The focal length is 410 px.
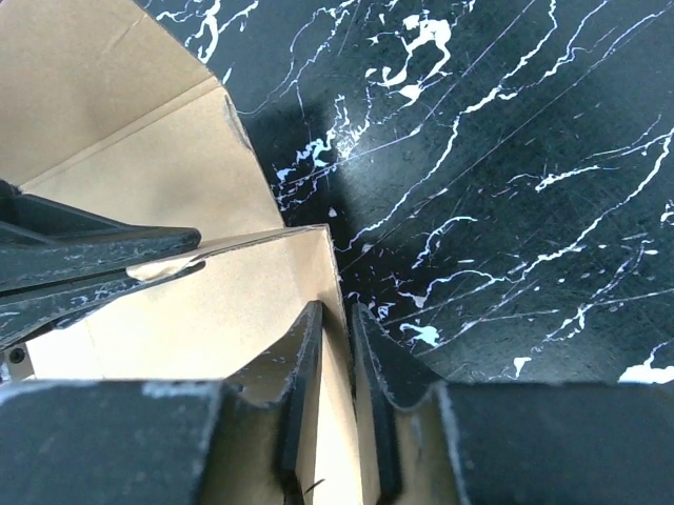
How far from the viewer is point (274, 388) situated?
0.07m

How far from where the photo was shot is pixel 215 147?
0.22 m

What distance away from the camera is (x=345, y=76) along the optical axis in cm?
21.7

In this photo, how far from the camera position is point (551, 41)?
0.19 m

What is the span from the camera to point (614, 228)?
0.610ft

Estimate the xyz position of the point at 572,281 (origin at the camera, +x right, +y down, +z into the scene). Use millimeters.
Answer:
(109, 12, 193)

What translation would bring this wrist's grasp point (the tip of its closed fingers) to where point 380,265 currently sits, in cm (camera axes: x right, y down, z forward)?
(2.3, -1.5, 7.2)

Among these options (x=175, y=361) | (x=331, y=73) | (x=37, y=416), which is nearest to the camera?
(x=37, y=416)

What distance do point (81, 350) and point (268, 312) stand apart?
148mm

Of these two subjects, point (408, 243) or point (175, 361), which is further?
point (175, 361)

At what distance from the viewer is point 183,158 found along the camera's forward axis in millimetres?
225

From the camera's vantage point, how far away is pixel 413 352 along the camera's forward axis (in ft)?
0.72

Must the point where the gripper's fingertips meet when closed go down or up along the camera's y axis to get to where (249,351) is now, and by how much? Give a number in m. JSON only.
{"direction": "down", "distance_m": 0.035}

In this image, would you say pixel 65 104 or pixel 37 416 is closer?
pixel 37 416

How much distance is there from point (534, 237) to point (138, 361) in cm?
24.4

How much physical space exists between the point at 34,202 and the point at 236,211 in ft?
0.32

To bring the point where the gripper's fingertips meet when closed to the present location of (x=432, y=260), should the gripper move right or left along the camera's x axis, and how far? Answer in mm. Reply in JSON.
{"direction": "right", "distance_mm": 49}

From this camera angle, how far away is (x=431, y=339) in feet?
0.71

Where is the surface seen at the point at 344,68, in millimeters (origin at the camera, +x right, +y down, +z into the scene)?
(2, -99, 216)

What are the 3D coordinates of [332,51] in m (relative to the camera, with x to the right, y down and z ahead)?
(-0.005, -0.109, 0.217)

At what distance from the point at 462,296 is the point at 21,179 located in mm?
272

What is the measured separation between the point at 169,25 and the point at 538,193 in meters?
0.23

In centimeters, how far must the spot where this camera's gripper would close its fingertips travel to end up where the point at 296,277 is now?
7.2

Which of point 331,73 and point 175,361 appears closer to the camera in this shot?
point 331,73

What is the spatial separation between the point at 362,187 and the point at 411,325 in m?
0.08

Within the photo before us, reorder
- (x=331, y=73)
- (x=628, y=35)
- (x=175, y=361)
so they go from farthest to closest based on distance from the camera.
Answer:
(x=175, y=361), (x=331, y=73), (x=628, y=35)

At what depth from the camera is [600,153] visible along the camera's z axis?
18.5cm
